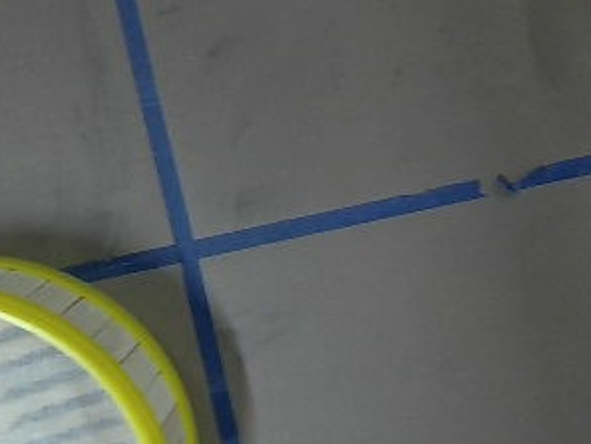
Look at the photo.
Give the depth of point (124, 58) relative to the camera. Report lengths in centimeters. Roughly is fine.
~48 cm
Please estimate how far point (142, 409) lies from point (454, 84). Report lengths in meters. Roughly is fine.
~0.22 m
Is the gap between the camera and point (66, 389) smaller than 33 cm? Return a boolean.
false
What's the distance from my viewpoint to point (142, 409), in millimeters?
~439 mm
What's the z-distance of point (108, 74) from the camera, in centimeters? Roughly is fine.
~48 cm
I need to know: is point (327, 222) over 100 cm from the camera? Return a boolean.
false
